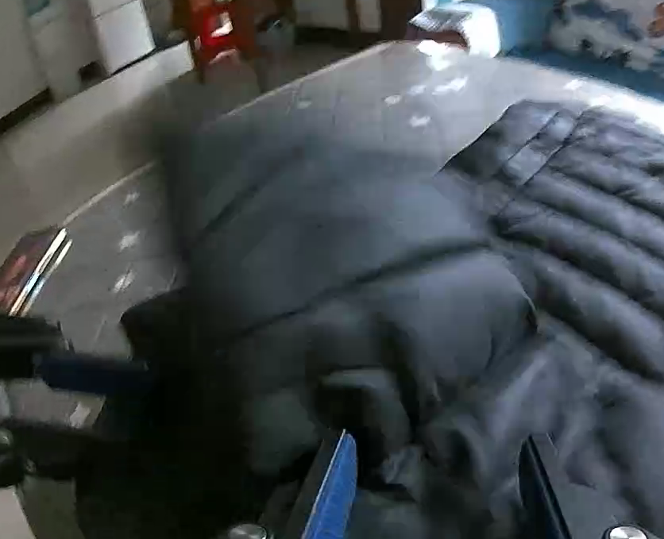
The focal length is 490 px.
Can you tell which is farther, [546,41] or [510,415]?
[546,41]

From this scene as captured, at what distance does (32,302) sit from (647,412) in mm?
460

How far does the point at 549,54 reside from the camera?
150.9 cm

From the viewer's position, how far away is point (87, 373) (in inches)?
7.91

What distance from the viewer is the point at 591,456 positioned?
16.2 centimetres

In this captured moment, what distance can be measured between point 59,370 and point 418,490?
6.50 inches

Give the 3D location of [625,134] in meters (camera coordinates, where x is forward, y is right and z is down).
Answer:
(0.323, 0.223, -0.113)

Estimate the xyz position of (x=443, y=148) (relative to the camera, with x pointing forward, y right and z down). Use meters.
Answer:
(0.440, 0.101, -0.114)

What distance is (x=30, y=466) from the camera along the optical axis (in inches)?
5.65

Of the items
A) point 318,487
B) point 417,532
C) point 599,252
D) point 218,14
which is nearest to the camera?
point 318,487

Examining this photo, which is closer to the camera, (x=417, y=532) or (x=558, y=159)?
(x=417, y=532)

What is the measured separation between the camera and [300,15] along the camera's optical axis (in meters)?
2.888

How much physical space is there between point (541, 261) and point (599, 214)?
0.059 metres

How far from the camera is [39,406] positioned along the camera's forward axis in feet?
0.938

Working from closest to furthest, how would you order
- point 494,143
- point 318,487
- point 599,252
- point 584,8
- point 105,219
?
1. point 318,487
2. point 599,252
3. point 494,143
4. point 105,219
5. point 584,8

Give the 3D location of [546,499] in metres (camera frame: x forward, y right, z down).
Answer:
(0.081, 0.040, 0.045)

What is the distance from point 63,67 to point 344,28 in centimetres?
247.5

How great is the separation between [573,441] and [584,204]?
162 mm

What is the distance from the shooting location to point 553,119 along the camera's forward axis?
351mm

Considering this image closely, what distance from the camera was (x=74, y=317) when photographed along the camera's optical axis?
14.45 inches

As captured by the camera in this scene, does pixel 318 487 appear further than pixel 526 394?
No

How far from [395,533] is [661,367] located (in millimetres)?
146

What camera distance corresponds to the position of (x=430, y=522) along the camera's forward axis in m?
0.147
